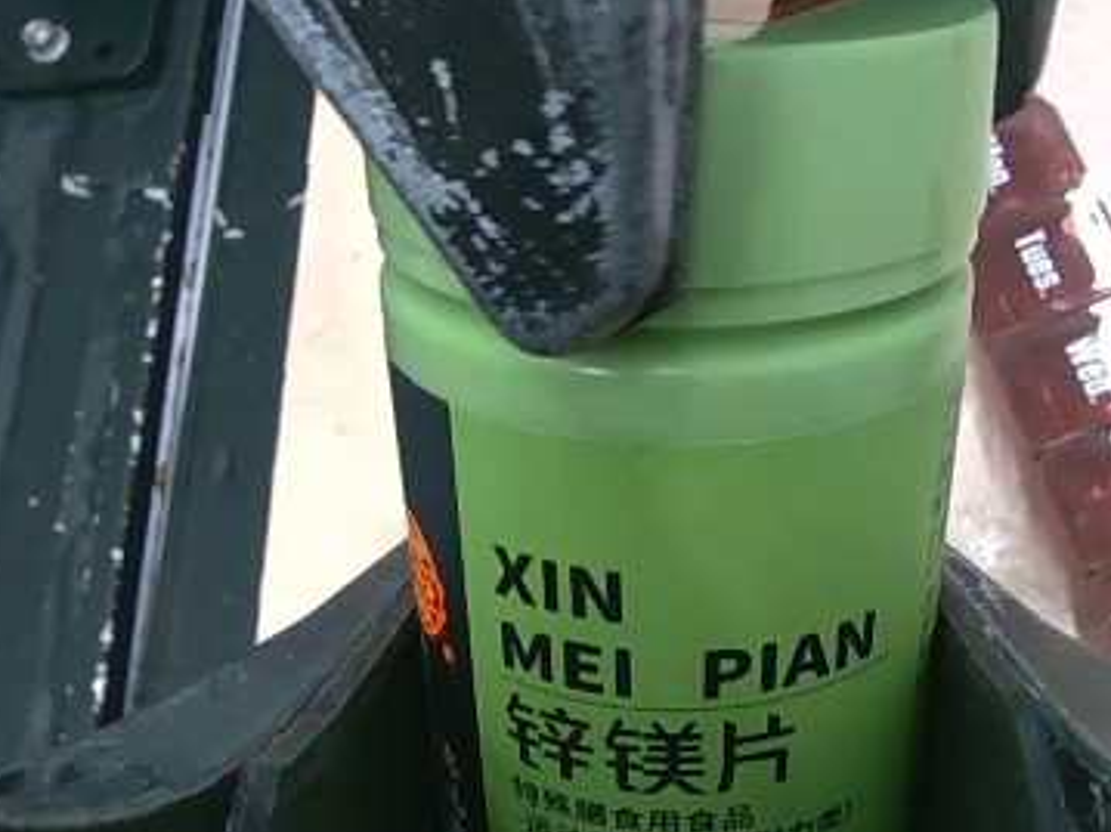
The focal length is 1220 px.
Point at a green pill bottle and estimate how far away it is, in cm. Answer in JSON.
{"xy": [679, 524], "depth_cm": 8.6}
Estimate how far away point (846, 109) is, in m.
0.076
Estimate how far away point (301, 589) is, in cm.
31.9
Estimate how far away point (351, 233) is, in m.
0.351
